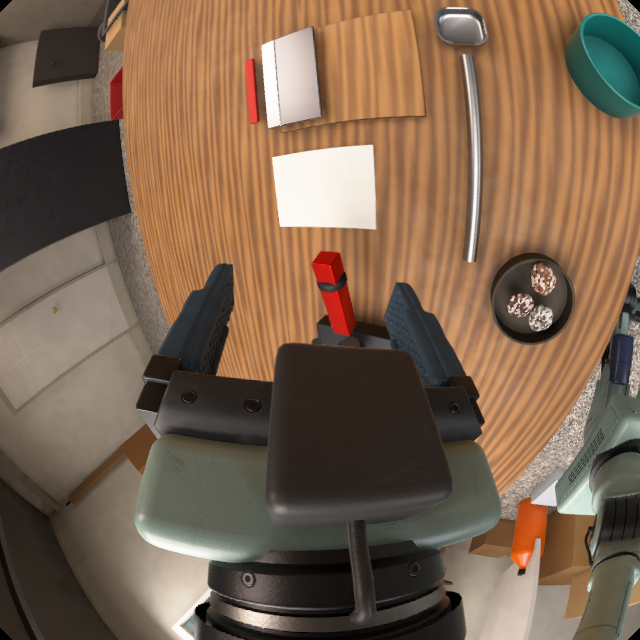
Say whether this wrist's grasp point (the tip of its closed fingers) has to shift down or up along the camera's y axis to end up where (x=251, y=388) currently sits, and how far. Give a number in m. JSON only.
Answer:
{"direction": "down", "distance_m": 0.036}

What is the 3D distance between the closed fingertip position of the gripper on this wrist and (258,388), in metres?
0.09

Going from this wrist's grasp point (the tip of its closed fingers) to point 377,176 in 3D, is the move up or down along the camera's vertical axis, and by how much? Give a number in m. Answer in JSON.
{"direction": "up", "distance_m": 0.143}

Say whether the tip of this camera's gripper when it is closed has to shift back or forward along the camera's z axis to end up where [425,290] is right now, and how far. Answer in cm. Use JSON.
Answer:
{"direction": "forward", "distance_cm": 14.4}

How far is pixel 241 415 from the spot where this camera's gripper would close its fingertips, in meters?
0.10

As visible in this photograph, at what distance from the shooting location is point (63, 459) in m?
2.13

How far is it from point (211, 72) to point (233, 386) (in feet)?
1.58

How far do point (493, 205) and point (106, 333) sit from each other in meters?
3.91

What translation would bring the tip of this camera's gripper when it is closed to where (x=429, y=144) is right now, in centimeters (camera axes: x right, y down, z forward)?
(11.6, -16.3, 6.0)

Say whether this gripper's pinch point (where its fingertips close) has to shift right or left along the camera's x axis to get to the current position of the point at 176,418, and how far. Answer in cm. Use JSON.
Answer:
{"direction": "left", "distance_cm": 3.3}

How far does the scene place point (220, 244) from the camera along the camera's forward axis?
439 mm

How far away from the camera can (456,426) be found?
6.9cm

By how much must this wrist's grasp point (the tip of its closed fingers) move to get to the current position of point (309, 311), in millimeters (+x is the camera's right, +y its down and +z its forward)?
(-12, 4, 252)

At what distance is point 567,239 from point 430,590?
1.023ft

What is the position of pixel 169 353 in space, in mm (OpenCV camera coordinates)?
(-54, 12, 86)

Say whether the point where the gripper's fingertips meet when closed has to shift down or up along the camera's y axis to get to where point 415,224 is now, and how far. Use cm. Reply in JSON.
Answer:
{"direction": "up", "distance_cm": 8.9}

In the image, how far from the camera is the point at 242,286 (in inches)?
18.14

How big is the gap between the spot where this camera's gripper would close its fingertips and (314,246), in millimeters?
209

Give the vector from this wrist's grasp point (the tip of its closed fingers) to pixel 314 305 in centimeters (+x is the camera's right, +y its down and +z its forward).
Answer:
(-0.4, -0.5, 24.2)

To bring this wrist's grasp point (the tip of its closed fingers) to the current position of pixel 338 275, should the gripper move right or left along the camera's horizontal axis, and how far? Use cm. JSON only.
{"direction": "right", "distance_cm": 2.0}
